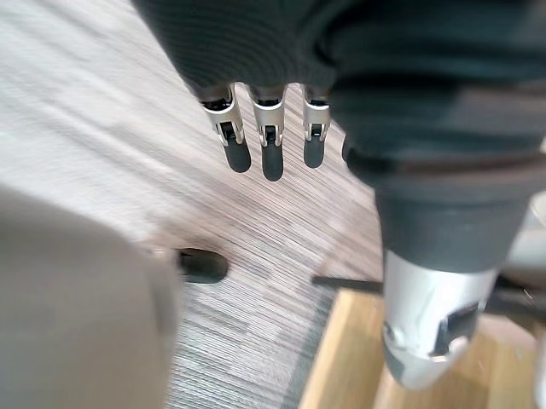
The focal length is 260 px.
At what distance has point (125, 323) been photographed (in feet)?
0.454

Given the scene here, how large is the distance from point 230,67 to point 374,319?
585 mm

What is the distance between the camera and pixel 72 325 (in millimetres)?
108

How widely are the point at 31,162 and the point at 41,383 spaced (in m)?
0.538

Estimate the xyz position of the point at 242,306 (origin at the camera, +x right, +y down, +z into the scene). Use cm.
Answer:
(-8.3, 20.6, 56.0)

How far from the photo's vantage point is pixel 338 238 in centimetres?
67.6

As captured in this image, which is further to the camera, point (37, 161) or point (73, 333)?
point (37, 161)

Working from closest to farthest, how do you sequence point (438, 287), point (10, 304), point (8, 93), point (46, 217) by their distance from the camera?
point (438, 287) → point (10, 304) → point (46, 217) → point (8, 93)

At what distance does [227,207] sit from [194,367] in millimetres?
328

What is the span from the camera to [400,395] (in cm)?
36.2

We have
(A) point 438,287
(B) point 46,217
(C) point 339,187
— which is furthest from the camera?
(C) point 339,187

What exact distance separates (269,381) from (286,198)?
41.0 centimetres

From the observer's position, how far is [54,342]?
9.8cm

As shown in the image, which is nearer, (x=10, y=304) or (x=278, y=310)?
(x=10, y=304)

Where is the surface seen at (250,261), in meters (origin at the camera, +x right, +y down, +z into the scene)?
(-0.069, 0.111, 0.581)

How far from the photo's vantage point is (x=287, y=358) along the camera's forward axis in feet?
1.896

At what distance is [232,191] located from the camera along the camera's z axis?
590 millimetres

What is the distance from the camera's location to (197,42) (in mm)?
60

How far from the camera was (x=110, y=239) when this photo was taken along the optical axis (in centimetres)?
16.1

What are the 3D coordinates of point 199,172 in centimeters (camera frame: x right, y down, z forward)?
(-18.1, -8.7, 56.9)

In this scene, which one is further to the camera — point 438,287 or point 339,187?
point 339,187

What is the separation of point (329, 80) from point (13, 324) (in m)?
0.127

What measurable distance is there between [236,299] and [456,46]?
575 millimetres
